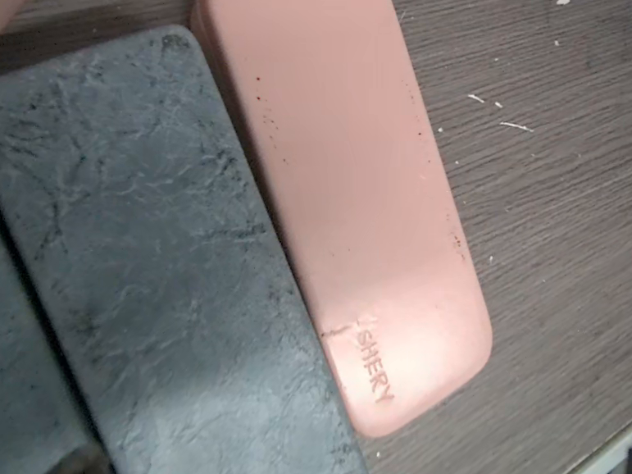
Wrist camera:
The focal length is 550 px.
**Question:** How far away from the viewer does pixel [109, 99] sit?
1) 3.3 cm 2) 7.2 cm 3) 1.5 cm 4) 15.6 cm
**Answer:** 4)

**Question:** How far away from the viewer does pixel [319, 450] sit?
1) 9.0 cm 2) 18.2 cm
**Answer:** 2)

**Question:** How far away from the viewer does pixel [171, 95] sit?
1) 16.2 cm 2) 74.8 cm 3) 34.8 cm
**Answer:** 1)

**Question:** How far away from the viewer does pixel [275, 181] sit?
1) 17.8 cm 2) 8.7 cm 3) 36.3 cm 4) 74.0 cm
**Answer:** 1)

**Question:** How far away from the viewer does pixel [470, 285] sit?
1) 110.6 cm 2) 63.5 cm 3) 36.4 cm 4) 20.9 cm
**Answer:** 4)

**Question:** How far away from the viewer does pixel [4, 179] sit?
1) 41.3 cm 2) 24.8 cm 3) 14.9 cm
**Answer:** 3)

